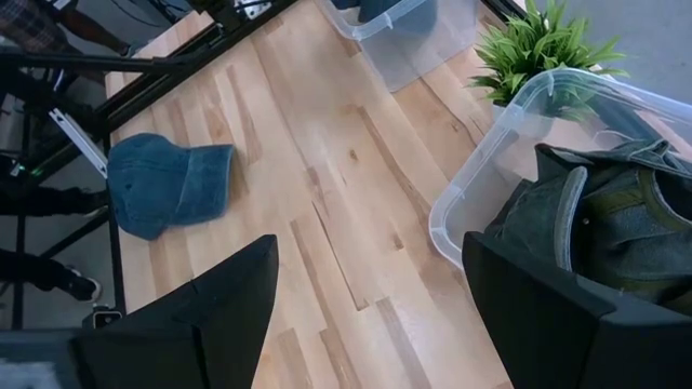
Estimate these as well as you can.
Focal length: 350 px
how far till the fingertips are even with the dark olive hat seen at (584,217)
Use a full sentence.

The gripper's remaining advance to be level with the dark olive hat seen at (584,217) is 16.2 centimetres.

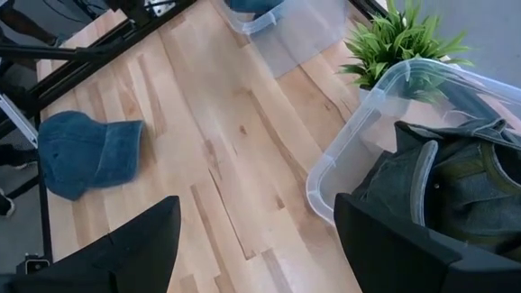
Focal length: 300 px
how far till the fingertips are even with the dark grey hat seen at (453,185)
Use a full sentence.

The gripper's remaining advance to be level with the dark grey hat seen at (453,185) is 13.9 centimetres.

